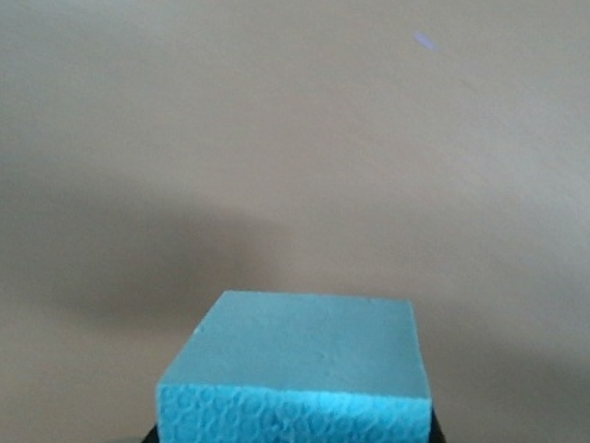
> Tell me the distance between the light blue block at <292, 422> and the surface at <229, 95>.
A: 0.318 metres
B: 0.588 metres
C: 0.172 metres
C
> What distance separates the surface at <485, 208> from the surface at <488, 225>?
0.009 metres.
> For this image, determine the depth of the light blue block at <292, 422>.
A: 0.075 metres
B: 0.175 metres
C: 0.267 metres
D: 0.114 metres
D
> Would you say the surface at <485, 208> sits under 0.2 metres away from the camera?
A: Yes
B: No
B
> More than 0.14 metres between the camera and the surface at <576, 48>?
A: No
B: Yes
B
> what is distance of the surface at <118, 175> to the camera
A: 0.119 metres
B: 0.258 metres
B
